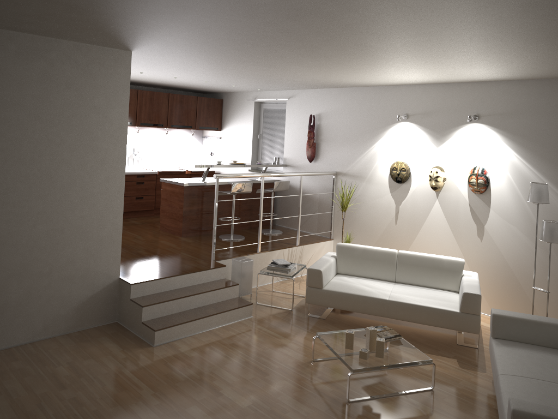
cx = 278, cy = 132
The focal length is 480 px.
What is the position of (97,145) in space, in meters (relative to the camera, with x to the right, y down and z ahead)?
(-1.81, 0.13, 4.74)

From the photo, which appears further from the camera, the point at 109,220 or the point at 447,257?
the point at 447,257

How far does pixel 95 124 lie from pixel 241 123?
14.9 feet

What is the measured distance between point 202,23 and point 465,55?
234 cm

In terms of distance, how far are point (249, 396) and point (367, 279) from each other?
2.29 meters

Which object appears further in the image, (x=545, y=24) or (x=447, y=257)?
(x=447, y=257)

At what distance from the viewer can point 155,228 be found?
296 inches

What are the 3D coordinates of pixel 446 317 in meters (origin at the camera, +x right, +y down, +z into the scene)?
(1.66, 1.82, 4.71)

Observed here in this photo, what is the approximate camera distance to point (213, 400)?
141 inches

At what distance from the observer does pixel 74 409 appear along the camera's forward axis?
3.37 metres

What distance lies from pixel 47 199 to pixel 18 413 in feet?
5.81

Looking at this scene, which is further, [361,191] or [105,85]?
[361,191]

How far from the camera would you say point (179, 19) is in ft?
11.2

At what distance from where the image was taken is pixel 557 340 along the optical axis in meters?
3.91

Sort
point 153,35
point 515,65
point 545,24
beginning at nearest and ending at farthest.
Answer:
point 545,24, point 153,35, point 515,65

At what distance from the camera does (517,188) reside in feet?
18.1

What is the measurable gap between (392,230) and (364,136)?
1.41 m

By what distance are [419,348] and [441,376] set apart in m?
0.54

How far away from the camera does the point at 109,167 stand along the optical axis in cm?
484

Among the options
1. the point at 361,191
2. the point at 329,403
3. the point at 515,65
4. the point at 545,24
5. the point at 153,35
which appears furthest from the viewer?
the point at 361,191

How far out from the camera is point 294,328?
16.4 ft

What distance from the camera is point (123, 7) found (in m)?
3.17

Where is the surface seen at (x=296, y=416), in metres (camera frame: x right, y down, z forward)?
(0.13, 2.04, 3.43)
